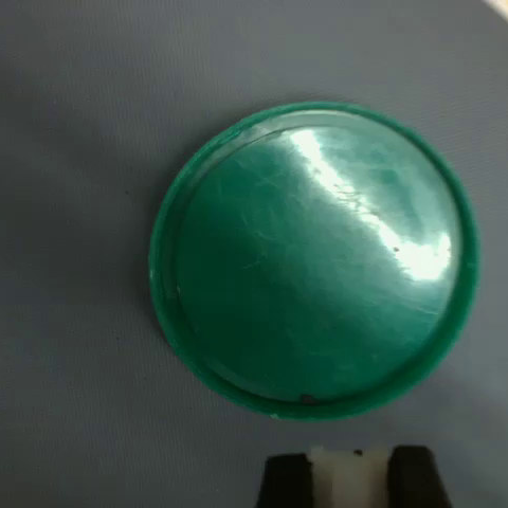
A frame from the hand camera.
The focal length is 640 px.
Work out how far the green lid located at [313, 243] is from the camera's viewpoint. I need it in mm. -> Roughly 177 millimetres.
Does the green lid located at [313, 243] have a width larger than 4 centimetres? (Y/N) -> Y.
